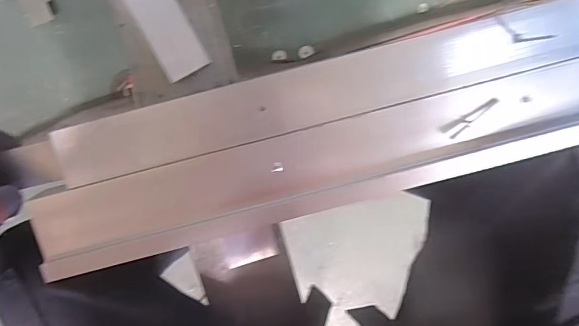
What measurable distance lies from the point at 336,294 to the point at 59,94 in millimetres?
800

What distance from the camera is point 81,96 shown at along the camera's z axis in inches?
35.57

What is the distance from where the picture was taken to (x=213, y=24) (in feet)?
1.30

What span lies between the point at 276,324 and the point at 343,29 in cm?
67.8

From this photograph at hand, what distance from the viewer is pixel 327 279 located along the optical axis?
1.06 metres

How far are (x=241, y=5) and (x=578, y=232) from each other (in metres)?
0.70

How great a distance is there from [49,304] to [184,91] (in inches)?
9.12

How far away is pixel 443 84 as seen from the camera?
1.297ft

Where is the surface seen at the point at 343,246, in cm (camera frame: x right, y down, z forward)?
(12.9, 20.3, 105.5)

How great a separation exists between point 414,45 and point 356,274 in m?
0.77

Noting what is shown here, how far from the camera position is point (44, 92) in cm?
88.6

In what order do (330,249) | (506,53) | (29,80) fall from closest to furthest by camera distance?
(506,53) < (29,80) < (330,249)

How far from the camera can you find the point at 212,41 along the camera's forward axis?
0.40 meters

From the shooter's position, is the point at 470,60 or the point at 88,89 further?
the point at 88,89

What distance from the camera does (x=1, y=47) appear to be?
0.85m

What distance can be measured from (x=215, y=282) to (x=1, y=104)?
74.2cm

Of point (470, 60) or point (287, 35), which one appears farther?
point (287, 35)

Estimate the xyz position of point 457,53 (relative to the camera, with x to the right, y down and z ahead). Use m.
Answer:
(0.148, -0.098, 0.384)

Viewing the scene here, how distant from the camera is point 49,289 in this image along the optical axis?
1.230ft

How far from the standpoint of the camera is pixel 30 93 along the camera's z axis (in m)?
0.89

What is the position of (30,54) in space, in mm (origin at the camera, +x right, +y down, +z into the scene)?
(-567, -236, 862)

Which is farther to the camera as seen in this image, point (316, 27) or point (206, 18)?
point (316, 27)

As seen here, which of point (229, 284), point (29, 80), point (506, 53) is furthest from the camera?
point (29, 80)
